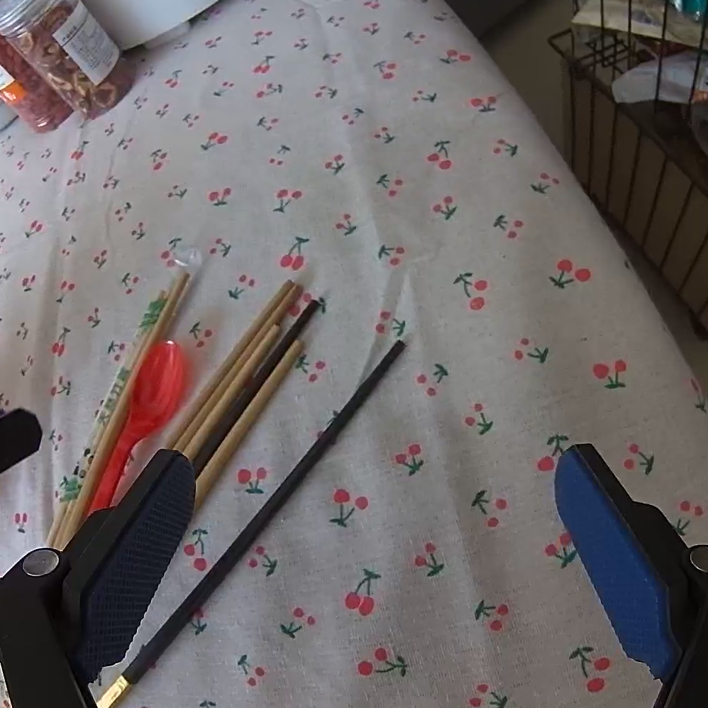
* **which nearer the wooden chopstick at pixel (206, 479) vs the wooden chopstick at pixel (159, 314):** wooden chopstick at pixel (206, 479)
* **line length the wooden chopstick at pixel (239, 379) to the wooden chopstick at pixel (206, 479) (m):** 0.046
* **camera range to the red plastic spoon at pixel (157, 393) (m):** 0.228
